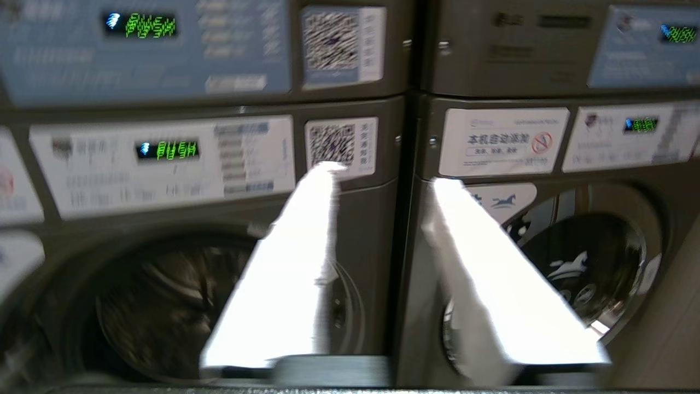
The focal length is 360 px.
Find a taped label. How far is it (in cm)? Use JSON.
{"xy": [122, 167], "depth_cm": 40.8}
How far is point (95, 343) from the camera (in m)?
0.508
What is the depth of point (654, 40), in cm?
51.8
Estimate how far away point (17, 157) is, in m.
0.373
